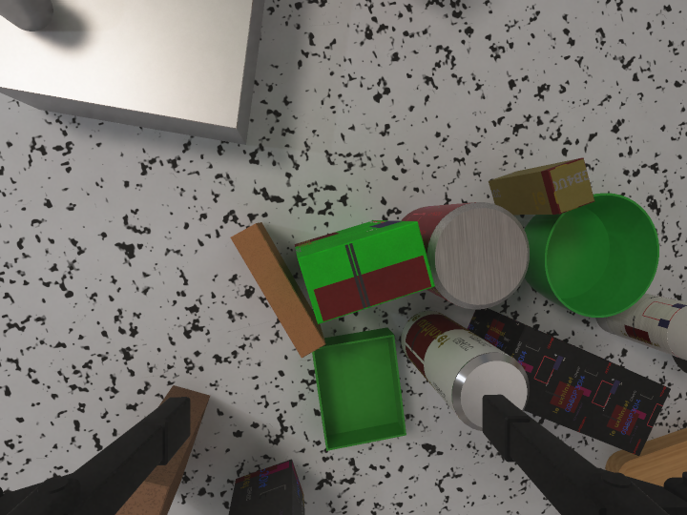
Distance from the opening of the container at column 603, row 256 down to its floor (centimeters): 4.9cm
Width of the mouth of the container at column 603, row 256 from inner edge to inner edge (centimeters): 10.3cm
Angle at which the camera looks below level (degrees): 81°
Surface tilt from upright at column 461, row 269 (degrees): 90°
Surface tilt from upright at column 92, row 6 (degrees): 90°
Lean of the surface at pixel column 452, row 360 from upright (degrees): 0°
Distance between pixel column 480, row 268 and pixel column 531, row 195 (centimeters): 9.3cm
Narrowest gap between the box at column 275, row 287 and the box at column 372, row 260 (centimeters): 0.6cm
